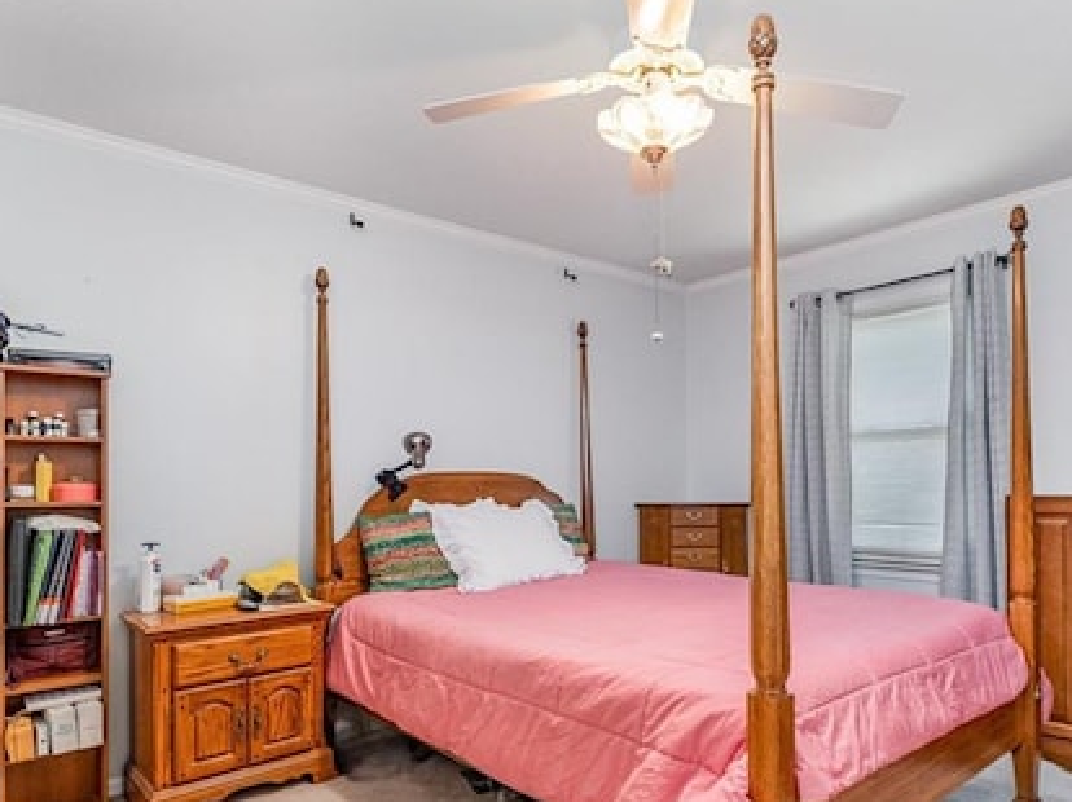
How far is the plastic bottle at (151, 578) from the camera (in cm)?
278.7
